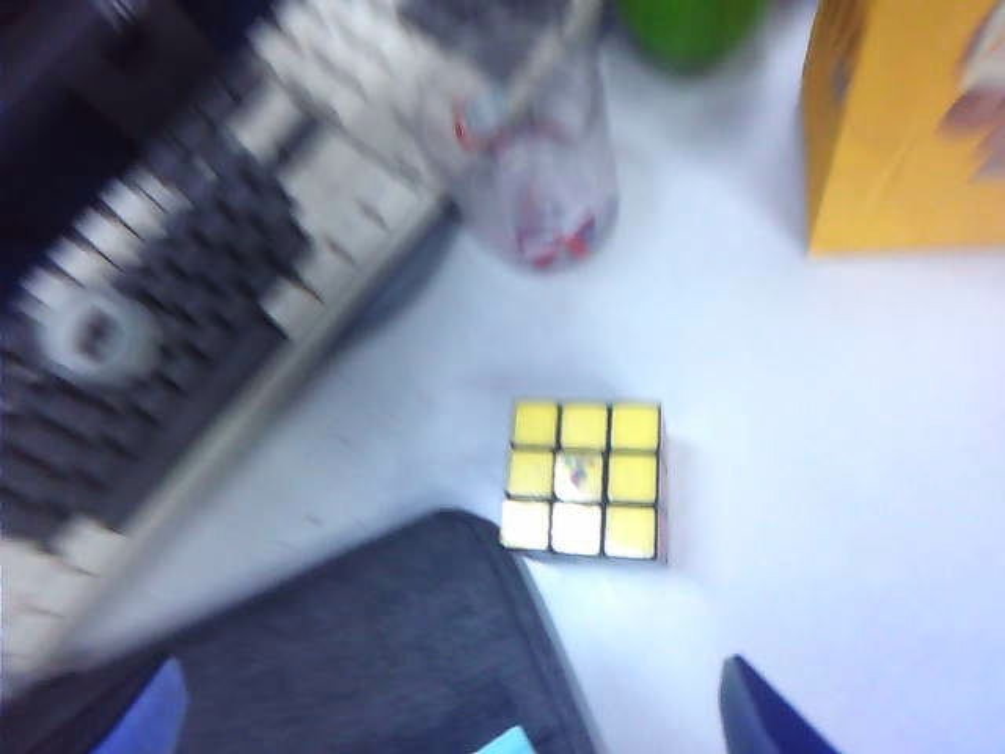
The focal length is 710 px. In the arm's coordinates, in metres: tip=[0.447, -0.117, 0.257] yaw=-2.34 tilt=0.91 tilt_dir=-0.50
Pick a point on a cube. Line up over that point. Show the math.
Cube: pixel (581, 500)
Going straight down, the gripper lands at: (663, 657)
Offset right in the picture ≈ -0.019 m
Offset up in the picture ≈ 0.053 m
Picture right, in the arm's axes = (cos(yaw), sin(yaw)) = (cos(-2.34), sin(-2.34)) = (-0.696, -0.718)
Picture up, in the arm's axes = (-sin(yaw), cos(yaw)) = (0.718, -0.696)
Move = offset right · picture right + offset up · picture up = -0.019 · (-0.696, -0.718) + 0.053 · (0.718, -0.696) = (0.051, -0.023) m
Goal = tip + move = (0.447, -0.117) + (0.051, -0.023) = (0.498, -0.140) m
Length of the move = √(0.051² + (-0.023)²) = 0.056 m
Lined up already (within 0.02 m)? 0.056 ≥ 0.02, so no
